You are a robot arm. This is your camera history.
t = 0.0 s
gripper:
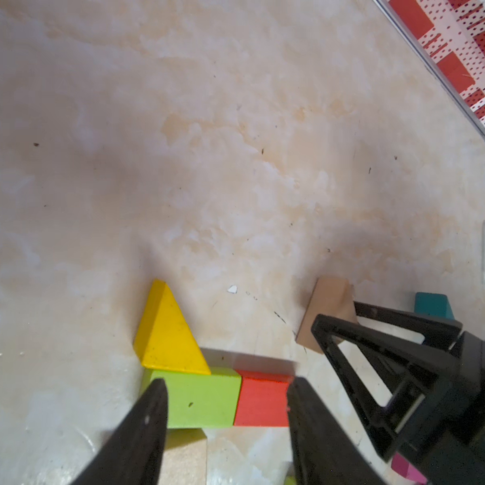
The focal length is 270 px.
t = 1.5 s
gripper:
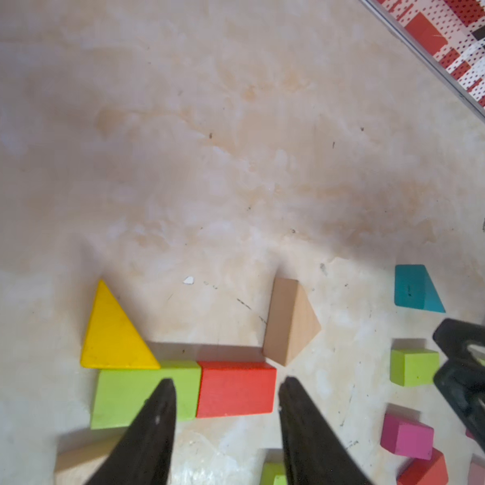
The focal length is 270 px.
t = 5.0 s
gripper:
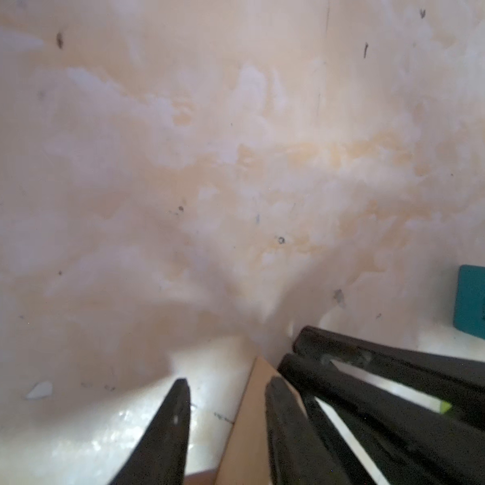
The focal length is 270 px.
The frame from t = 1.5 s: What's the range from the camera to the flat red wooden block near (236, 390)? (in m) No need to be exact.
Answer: 0.18 m.
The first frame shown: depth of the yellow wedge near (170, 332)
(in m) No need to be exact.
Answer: 0.14 m.
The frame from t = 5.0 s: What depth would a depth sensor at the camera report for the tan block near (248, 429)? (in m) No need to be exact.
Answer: 0.11 m.
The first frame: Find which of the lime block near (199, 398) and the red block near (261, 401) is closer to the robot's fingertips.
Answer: The lime block.
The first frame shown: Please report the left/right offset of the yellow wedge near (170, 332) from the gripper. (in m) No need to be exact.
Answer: Left: 0.03 m.
